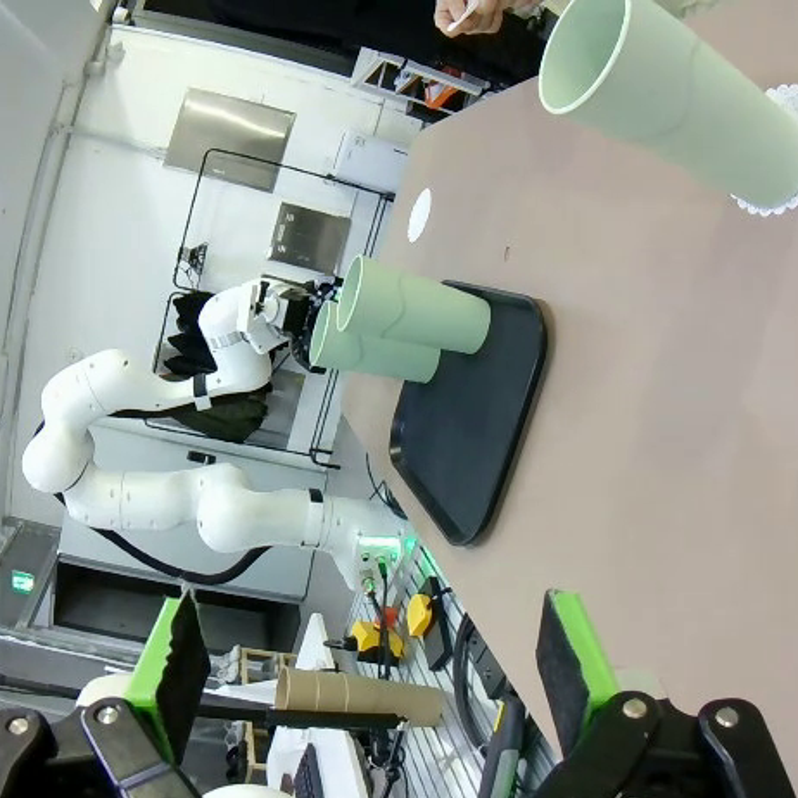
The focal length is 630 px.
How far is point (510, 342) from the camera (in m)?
0.62
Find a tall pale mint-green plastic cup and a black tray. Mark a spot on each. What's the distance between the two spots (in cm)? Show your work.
Tall pale mint-green plastic cup: at (626, 69), depth ≈ 24.1 cm
Black tray: at (458, 427), depth ≈ 71.0 cm
Gap in the image plane ≈ 16.7 cm
Depth gap = 71.0 − 24.1 = 46.9 cm
Distance = √(gap in the image plane² + depth gap²) = √(16.7² + 46.9²) = 49.8 cm
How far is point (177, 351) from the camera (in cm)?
423.3
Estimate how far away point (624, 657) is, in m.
0.38
